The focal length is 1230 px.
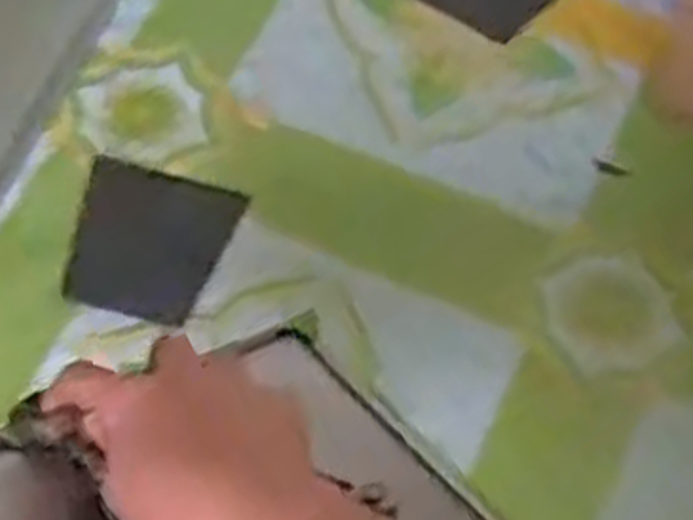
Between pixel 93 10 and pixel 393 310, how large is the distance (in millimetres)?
292

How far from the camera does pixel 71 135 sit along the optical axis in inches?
29.99

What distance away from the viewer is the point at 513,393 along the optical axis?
0.695 metres

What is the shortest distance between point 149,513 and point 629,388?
0.315 metres

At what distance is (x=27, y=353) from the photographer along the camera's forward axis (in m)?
0.674

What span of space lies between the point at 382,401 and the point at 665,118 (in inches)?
10.54

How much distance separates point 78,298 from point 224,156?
127 millimetres

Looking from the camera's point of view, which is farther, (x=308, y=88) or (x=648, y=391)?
(x=308, y=88)

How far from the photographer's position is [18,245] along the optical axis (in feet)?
2.355

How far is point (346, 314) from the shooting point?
2.301 feet

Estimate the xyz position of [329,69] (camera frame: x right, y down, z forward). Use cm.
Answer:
(-1.1, -12.5, 81.5)

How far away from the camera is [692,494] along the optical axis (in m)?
0.636

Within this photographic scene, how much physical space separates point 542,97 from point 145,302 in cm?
28.3

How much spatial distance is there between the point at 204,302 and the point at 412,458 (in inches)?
5.86

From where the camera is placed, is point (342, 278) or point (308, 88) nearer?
point (342, 278)

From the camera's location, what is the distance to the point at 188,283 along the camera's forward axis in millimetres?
705

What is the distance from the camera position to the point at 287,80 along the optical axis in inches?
32.37

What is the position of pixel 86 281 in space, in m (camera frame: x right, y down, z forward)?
(-0.147, 0.012, 0.700)

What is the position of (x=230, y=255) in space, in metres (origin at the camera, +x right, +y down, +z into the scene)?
(-0.067, -0.003, 0.716)

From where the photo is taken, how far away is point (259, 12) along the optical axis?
845mm
